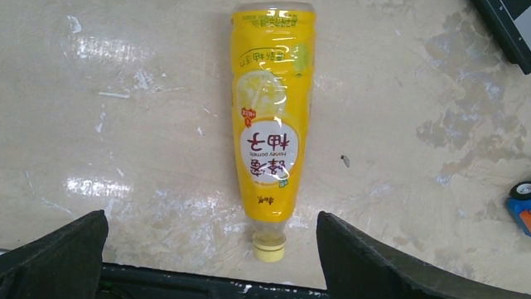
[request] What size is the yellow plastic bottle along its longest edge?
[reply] roughly 21.8 cm
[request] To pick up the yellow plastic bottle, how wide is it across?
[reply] roughly 5.9 cm
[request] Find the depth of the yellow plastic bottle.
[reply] roughly 26.9 cm
